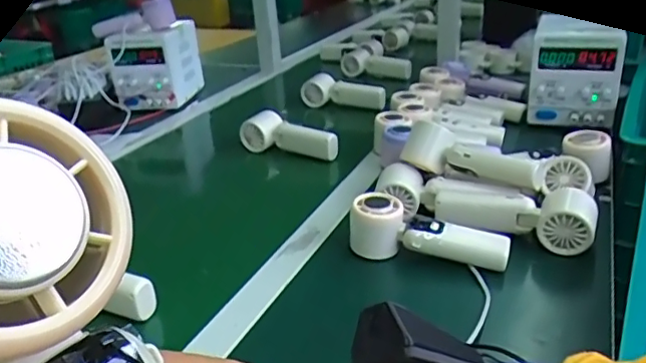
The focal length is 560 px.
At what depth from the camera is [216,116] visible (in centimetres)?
131.5

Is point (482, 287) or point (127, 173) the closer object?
point (482, 287)

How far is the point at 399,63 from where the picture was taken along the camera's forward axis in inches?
54.37

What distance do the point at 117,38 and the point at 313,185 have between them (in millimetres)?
529

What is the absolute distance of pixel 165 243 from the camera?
1.031 m

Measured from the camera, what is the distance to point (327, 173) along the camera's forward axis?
0.915 metres

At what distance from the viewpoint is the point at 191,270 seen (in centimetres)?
103.5

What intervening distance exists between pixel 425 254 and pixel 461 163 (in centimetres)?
13.2

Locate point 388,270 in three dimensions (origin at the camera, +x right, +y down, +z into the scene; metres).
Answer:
(0.070, 0.095, 0.598)

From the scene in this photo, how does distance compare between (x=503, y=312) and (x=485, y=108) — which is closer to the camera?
(x=503, y=312)

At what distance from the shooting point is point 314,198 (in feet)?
3.124

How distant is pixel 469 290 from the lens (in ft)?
1.834

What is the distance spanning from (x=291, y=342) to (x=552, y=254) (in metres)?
0.293

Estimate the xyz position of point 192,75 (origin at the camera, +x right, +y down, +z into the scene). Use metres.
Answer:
(-0.292, -0.236, 1.248)

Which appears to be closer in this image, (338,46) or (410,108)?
(410,108)

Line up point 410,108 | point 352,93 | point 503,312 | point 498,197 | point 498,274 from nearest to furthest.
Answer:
point 503,312 < point 498,274 < point 498,197 < point 410,108 < point 352,93

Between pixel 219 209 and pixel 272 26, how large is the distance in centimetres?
61.9

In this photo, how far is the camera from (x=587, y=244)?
0.565 metres

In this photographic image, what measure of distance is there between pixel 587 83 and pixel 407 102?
277 millimetres

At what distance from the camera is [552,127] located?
3.033 ft

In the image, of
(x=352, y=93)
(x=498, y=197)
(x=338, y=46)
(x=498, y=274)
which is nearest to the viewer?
(x=498, y=274)

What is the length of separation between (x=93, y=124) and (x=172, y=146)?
6.85 inches

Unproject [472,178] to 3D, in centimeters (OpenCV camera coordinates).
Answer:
(17.5, -0.3, 65.5)
